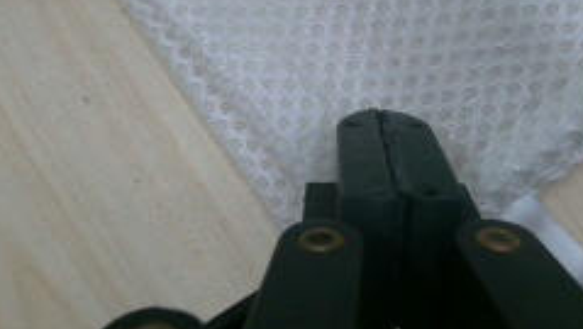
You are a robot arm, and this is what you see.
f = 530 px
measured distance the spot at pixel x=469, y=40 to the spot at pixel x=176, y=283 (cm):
8.2
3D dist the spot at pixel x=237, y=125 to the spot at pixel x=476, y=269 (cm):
6.7
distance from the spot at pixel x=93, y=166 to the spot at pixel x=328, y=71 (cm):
5.6
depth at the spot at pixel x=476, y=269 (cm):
6.3
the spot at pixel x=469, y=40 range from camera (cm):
10.9
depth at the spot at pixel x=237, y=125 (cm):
11.6
